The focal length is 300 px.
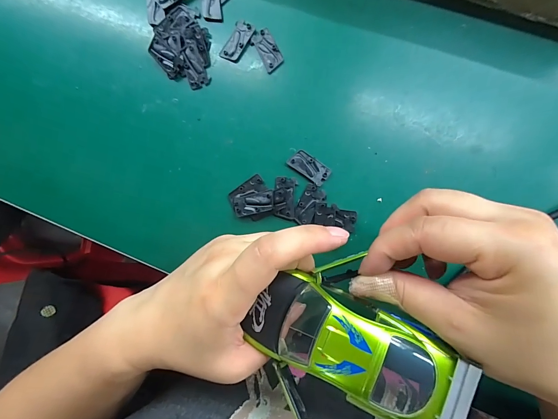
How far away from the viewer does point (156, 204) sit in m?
0.269

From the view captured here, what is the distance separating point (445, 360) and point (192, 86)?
0.260 m

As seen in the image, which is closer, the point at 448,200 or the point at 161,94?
the point at 448,200

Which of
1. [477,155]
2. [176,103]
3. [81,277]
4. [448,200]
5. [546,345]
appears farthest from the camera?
[81,277]

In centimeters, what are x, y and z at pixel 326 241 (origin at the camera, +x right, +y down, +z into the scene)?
(2.4, 1.6, 14.8)

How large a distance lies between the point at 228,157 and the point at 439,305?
185 millimetres

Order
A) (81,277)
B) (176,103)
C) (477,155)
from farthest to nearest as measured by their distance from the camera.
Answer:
(81,277) > (176,103) > (477,155)

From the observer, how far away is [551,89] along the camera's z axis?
22.9 cm

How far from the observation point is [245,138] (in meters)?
0.251

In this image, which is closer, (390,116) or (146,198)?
(390,116)

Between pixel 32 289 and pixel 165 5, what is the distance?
536mm

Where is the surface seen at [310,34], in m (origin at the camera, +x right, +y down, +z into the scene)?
(0.025, -0.142, 0.243)

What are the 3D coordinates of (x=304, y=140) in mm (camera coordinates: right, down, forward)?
(21, -57, 249)

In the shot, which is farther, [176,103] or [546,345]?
[176,103]

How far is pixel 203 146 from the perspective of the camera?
0.256 m

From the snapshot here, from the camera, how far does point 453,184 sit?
0.229 meters

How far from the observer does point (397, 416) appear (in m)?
0.148

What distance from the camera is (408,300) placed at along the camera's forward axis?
15.4cm

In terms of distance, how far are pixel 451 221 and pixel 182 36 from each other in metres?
0.247

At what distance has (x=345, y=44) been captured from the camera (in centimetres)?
24.1

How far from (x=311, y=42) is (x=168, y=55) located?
0.394ft

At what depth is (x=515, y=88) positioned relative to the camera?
0.230 metres

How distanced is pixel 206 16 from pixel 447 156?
0.228 metres
